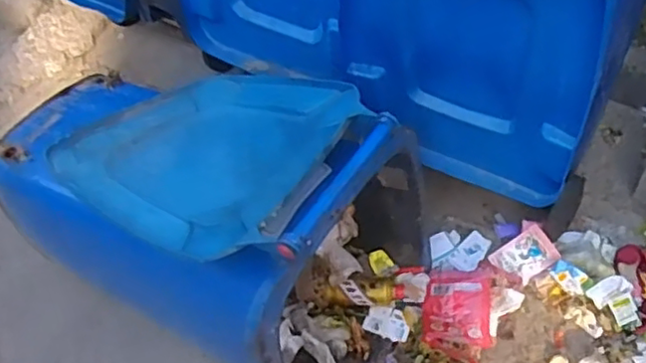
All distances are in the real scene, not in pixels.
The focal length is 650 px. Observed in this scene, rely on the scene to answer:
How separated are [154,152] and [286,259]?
0.458m

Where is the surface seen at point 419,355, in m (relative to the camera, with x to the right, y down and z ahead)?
(0.240, 0.433, 1.590)

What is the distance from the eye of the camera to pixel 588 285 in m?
1.640

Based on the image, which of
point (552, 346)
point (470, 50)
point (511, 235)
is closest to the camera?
point (470, 50)

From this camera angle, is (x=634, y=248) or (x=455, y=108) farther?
(x=634, y=248)

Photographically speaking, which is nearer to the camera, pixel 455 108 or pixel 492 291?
pixel 455 108

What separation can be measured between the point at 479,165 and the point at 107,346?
3.449ft

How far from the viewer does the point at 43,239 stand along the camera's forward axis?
65.54 inches

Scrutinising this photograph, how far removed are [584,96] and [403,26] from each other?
1.376ft

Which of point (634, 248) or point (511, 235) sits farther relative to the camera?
point (511, 235)

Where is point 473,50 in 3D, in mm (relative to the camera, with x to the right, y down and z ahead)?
(318, -278, 1363)

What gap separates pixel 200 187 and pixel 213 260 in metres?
0.202

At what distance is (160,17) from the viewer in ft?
8.281

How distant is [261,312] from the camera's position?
110.8cm

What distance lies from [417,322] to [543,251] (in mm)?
406

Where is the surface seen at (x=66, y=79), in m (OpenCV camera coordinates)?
(-0.959, -0.383, 2.539)

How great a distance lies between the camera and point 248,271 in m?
1.153

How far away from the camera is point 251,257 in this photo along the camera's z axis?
1139 millimetres

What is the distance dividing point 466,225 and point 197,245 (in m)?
0.958

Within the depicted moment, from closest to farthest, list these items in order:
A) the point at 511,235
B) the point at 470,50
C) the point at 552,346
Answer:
the point at 470,50 → the point at 552,346 → the point at 511,235

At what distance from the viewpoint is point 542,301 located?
1.675 m

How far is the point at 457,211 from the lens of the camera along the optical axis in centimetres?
187.9

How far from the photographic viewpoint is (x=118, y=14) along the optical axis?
81.71 inches
